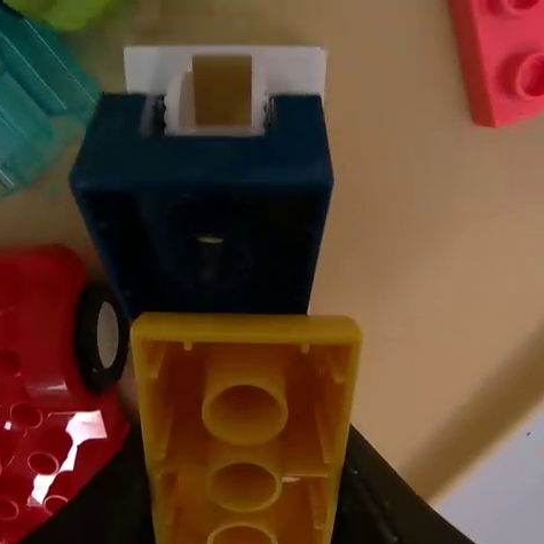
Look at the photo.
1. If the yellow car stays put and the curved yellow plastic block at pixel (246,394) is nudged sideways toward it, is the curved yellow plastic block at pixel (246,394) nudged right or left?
Left.
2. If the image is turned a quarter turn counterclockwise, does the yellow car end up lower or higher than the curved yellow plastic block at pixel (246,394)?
Lower.
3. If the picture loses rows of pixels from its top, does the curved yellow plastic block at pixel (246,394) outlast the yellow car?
Yes.
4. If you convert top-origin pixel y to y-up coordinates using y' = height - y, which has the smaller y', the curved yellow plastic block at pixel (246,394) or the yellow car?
The curved yellow plastic block.
